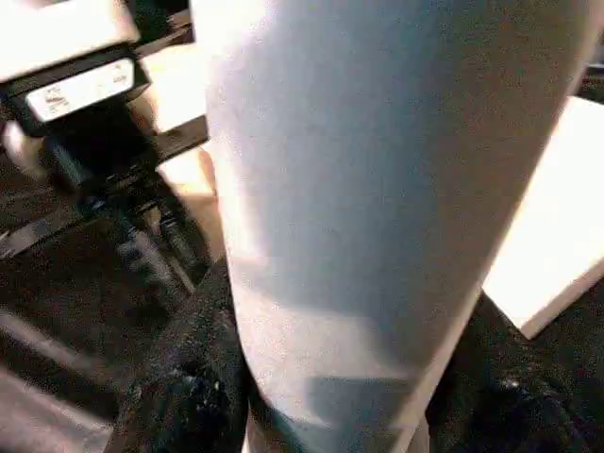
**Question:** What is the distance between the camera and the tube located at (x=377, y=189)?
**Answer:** 4.3 cm

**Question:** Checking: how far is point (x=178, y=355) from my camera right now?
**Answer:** 6.8 cm

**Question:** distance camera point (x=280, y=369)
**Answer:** 7.0 cm

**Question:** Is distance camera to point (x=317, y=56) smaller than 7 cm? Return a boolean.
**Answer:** true

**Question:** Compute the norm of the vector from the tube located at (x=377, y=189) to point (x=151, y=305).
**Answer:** 19.5 cm

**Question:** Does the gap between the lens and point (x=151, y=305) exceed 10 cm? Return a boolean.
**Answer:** true

